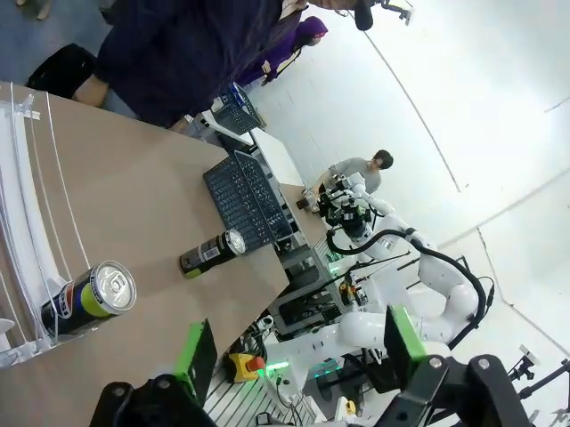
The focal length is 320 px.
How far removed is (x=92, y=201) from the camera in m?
0.485

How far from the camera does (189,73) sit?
75.6cm

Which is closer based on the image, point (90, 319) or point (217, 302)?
point (90, 319)

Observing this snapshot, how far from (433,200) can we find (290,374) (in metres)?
3.671

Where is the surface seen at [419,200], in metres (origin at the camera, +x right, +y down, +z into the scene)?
(1.714, -0.403, 4.084)

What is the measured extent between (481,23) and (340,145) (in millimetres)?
2773

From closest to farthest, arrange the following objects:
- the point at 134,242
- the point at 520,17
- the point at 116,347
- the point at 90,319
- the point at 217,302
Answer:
the point at 90,319 < the point at 116,347 < the point at 134,242 < the point at 217,302 < the point at 520,17

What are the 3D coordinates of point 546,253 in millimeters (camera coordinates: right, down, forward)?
(3482, 320, 3424)

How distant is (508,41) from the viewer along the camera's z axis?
10.172 ft

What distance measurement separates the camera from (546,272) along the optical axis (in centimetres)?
344.9

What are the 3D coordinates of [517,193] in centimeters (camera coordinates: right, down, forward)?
(300.8, -49.4, 353.0)

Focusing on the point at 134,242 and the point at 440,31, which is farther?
the point at 440,31

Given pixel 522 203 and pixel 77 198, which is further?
pixel 522 203

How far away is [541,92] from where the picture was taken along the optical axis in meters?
3.064

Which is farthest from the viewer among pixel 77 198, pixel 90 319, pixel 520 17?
pixel 520 17

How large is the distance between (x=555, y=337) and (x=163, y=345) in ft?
12.313

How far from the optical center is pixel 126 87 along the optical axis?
2.417 feet

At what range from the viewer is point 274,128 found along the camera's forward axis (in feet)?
14.970

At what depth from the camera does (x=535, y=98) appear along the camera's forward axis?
312.9 cm

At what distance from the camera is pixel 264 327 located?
113.7 centimetres

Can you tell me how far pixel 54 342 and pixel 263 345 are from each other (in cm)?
79.9

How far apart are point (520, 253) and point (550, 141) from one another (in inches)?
62.28

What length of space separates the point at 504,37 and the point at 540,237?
2769mm
